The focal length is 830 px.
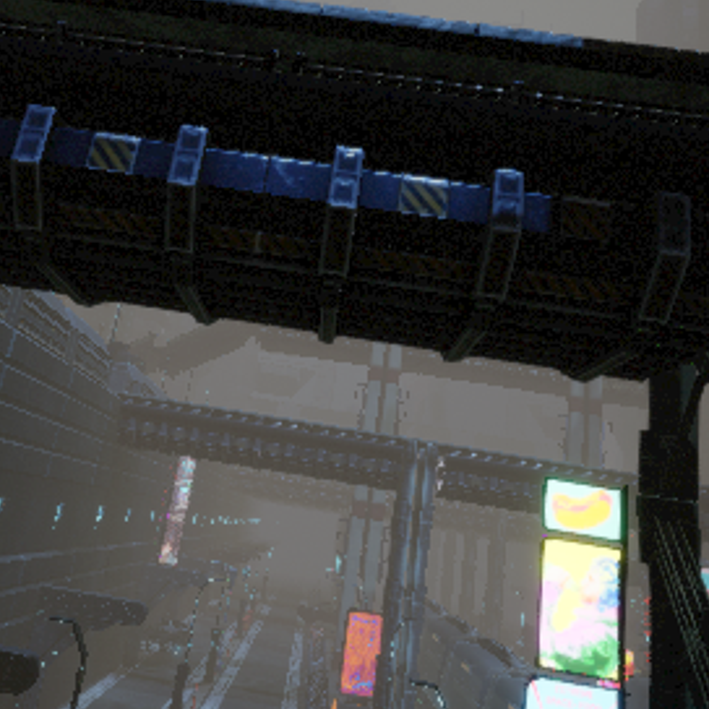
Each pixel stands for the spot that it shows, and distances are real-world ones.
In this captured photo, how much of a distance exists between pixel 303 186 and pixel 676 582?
5230mm

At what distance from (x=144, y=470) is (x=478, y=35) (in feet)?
131

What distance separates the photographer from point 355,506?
59.0 m

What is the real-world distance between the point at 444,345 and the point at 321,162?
261 centimetres

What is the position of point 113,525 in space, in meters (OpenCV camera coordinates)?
(-11.14, 7.31, 39.93)

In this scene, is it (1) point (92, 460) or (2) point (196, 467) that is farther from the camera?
(2) point (196, 467)

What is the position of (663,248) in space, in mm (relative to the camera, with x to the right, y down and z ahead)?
(2438, -900, 6747)

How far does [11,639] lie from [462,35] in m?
26.9

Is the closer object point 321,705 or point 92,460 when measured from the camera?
point 92,460

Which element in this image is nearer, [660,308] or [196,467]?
[660,308]

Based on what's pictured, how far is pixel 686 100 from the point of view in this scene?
7.08m

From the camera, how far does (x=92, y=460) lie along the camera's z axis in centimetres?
3351

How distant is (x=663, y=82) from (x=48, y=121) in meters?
5.19

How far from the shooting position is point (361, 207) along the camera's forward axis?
6.83 metres

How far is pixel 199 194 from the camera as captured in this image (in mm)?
6871

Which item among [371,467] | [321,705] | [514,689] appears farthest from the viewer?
[321,705]

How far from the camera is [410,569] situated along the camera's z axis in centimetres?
3817

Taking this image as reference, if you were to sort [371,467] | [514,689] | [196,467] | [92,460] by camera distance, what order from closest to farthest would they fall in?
[514,689]
[92,460]
[371,467]
[196,467]

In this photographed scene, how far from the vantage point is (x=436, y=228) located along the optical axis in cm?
709

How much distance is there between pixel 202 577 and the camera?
4764cm

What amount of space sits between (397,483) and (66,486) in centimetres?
1328

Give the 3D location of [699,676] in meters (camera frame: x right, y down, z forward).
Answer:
(2.85, 2.55, 7.87)

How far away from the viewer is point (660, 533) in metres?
8.86
